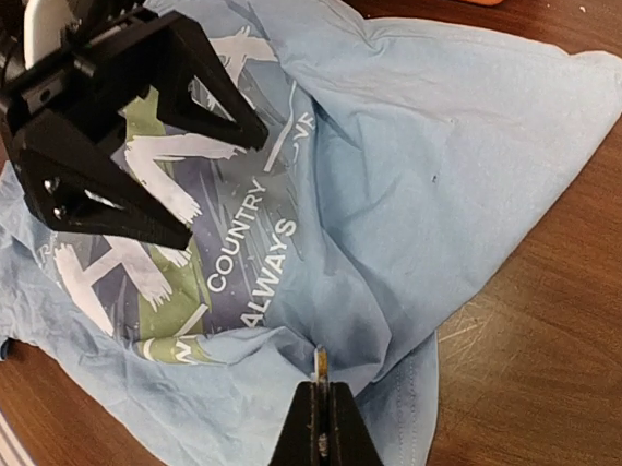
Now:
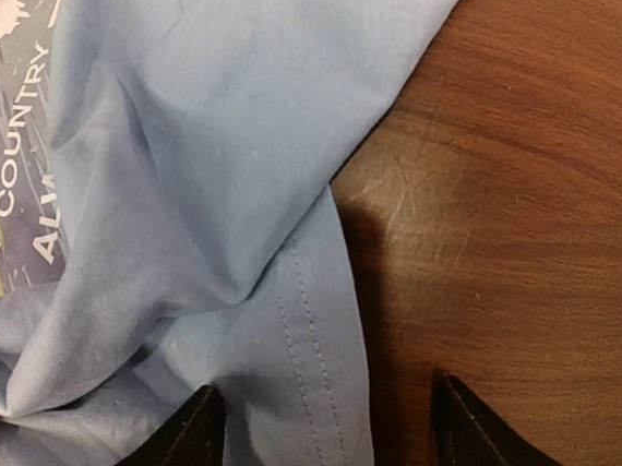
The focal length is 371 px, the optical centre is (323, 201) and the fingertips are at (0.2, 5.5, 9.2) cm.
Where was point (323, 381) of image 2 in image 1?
[412, 428]
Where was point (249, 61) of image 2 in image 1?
[407, 252]
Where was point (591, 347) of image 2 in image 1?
[567, 446]
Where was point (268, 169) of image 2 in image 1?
[409, 316]
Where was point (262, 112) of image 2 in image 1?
[410, 284]
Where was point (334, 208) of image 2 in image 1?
[436, 342]
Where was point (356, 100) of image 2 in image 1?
[461, 288]
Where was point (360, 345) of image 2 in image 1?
[435, 412]
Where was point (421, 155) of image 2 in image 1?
[489, 320]
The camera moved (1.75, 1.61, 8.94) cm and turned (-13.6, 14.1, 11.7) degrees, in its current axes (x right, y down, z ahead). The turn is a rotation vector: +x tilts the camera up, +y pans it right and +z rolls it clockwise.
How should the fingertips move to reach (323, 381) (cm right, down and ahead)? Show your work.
In image 1: (412, 428)
Lens distortion: too large to triangulate
Depth ≈ 8.8 cm
Right of the camera ≈ 0.0 cm
Down from the camera ≈ 4.6 cm
From the fingertips = (right, down, depth) − fingertips = (0.0, 4.6, 8.8) − (0.2, 5.5, 9.2) = (-0.2, -0.9, -0.4) cm
Between the fingers? yes
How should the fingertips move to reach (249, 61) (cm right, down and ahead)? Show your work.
In image 1: (407, 252)
Lens distortion: too large to triangulate
Depth ≈ 9.7 cm
Right of the camera ≈ -2.1 cm
Down from the camera ≈ -3.9 cm
From the fingertips = (right, down, depth) − fingertips = (-2.1, -3.9, 9.7) − (0.2, 5.5, 9.2) = (-2.3, -9.4, 0.5) cm
Between the fingers? no
